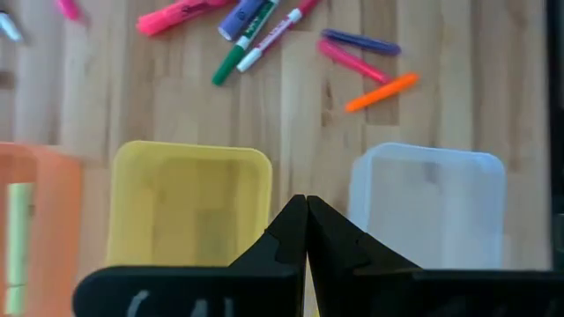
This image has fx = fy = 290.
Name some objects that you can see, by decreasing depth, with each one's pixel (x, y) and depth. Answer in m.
1. clear plastic bin: [435, 208], 0.314 m
2. orange marker: [405, 81], 0.312 m
3. purple marker: [378, 46], 0.309 m
4. pink marker: [329, 48], 0.305 m
5. pink marker: [260, 47], 0.298 m
6. green marker: [237, 53], 0.295 m
7. purple marker: [242, 13], 0.294 m
8. yellow plastic bin: [173, 204], 0.291 m
9. light green object: [19, 195], 0.262 m
10. orange plastic bin: [53, 247], 0.244 m

